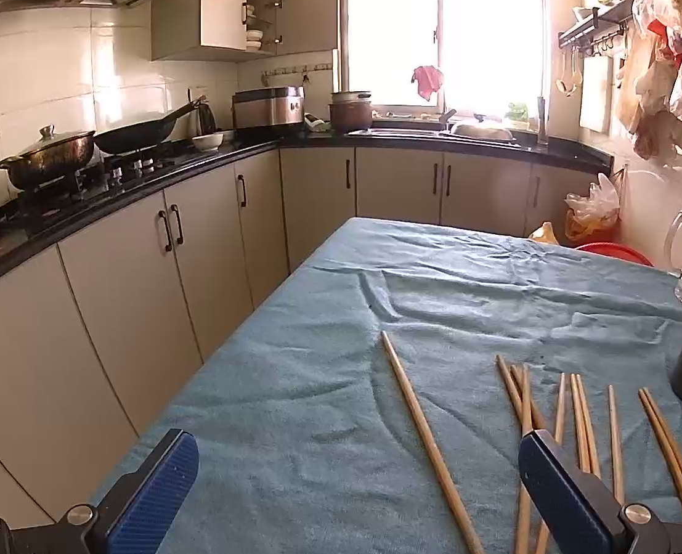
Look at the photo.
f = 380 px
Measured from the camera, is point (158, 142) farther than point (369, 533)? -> yes
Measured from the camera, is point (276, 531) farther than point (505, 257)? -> no
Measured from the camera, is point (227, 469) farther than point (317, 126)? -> no
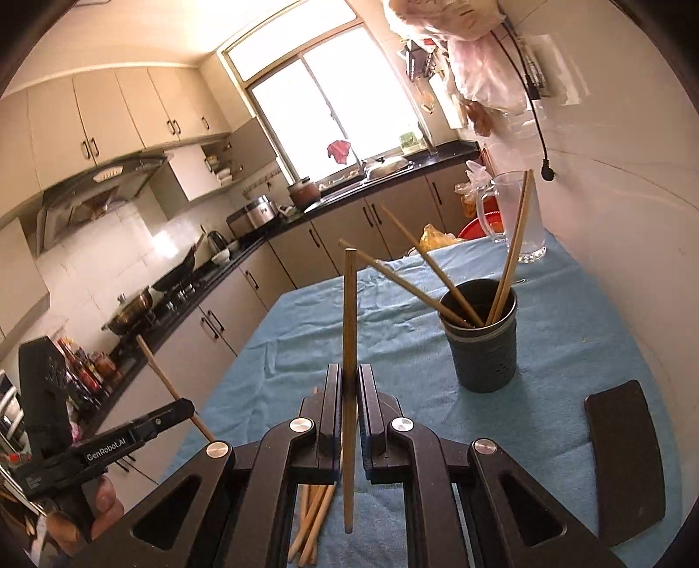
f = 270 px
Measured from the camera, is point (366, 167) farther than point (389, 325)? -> yes
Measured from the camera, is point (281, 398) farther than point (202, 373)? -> no
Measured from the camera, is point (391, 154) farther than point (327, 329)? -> yes
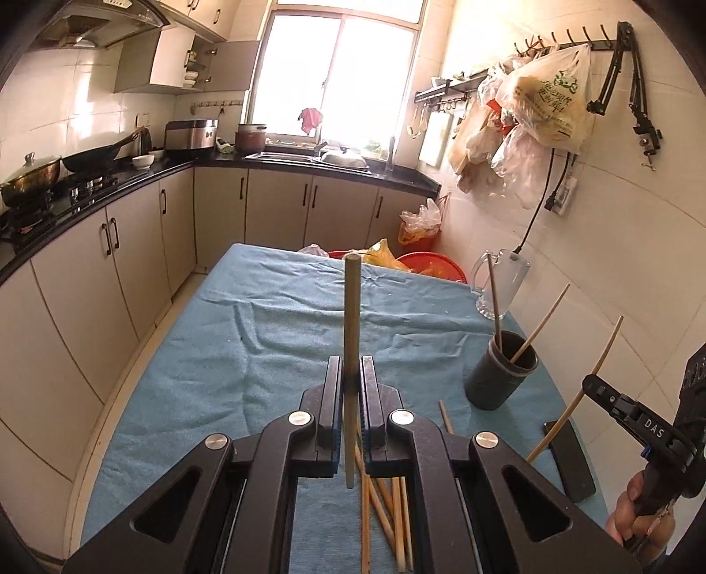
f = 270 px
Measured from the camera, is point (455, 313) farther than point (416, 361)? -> yes
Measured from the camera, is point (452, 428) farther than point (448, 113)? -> no
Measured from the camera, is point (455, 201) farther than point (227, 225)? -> no
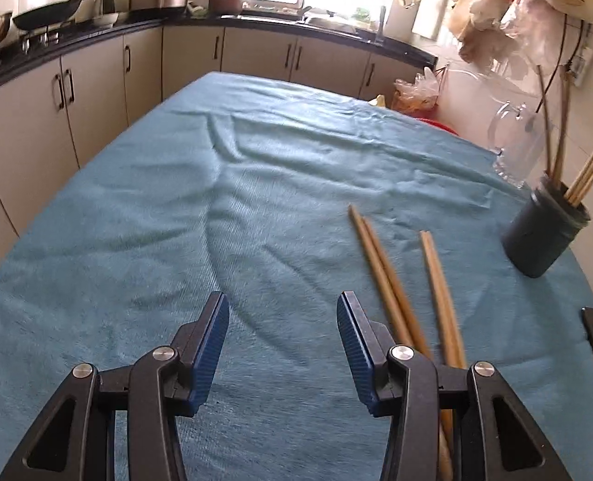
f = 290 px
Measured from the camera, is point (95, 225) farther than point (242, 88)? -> no
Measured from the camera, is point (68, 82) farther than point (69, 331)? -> yes
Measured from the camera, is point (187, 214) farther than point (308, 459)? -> yes
